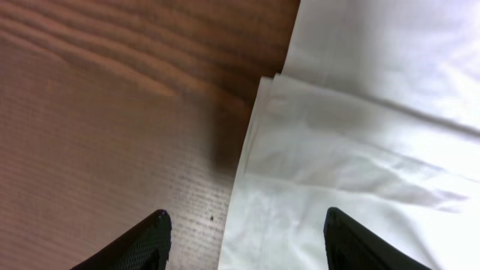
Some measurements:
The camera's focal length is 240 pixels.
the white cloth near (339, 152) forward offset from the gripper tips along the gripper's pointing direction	0.057 meters
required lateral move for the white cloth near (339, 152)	right
